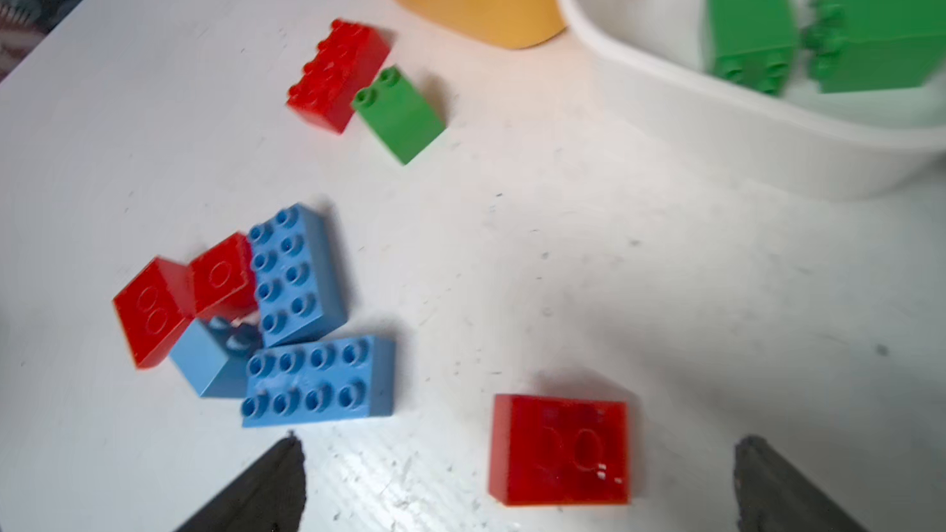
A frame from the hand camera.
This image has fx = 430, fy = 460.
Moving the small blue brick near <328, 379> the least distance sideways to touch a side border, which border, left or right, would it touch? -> left
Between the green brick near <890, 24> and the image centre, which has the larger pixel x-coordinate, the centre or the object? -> the object
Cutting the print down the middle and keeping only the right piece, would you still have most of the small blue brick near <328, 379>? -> no
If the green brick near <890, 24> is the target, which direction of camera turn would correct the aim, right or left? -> right
